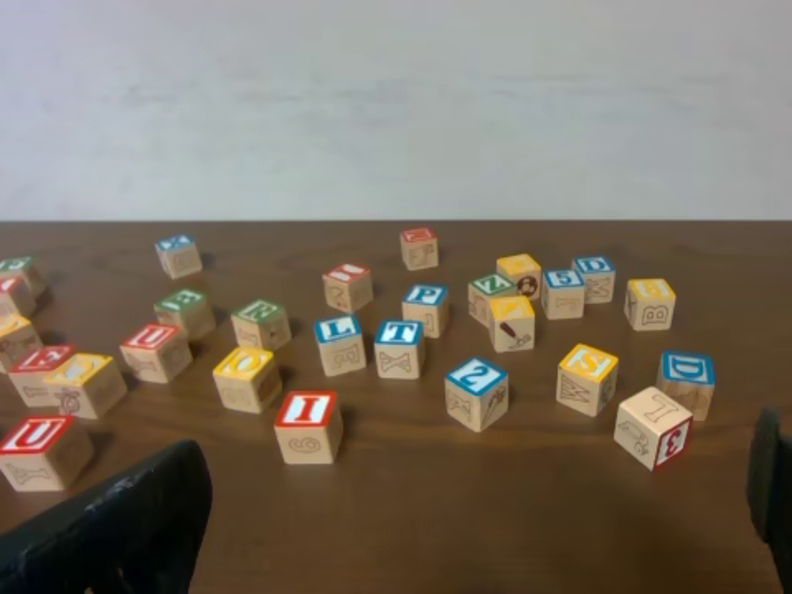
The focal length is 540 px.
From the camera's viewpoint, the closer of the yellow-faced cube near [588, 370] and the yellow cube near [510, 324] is the yellow-faced cube.
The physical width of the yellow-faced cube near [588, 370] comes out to 3.8 cm.
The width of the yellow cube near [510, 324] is 3.3 cm.
